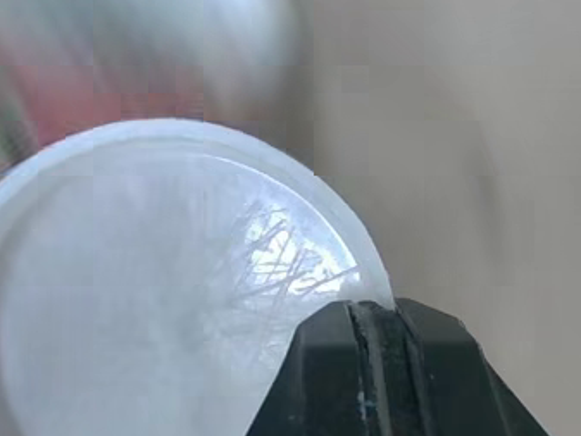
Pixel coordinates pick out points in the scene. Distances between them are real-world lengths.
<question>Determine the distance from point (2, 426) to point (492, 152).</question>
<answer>23.3 cm</answer>
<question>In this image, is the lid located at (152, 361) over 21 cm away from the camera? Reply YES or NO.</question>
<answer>NO</answer>
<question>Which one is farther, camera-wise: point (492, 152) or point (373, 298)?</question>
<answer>Point (492, 152)</answer>
